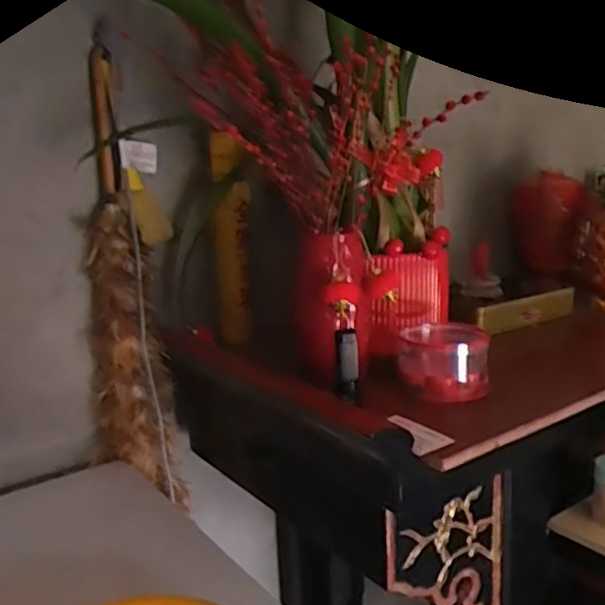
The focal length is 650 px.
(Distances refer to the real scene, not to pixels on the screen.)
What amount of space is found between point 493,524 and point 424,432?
0.589 ft

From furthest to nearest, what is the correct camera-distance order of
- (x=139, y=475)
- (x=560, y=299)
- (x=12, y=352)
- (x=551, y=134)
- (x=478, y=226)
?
1. (x=551, y=134)
2. (x=478, y=226)
3. (x=560, y=299)
4. (x=139, y=475)
5. (x=12, y=352)

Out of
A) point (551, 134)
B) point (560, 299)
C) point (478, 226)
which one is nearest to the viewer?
point (560, 299)

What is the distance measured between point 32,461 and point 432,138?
949 millimetres

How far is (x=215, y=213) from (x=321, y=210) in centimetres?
30.6

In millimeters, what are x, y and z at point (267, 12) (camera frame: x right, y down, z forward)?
(-61, -512, 1140)

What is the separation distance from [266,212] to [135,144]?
9.13 inches

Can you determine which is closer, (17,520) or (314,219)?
(314,219)

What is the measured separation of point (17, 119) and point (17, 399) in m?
0.436

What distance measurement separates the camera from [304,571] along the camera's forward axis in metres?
1.247

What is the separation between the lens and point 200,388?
108.2cm

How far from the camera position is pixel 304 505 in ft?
3.918

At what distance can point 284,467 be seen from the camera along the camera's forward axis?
1.181 m

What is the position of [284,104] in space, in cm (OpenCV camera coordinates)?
(-2.2, -24.8, 80.8)

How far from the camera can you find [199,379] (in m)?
1.072

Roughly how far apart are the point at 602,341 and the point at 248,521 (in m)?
0.739

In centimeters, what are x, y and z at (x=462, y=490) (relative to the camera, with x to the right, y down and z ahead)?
(18.1, 21.3, 73.1)

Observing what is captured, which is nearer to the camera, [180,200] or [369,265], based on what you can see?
[369,265]

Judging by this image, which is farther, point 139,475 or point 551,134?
point 551,134

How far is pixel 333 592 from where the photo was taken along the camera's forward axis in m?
1.211

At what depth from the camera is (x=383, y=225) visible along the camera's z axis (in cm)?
90.8

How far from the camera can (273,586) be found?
128.7 centimetres

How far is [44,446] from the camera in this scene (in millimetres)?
1070
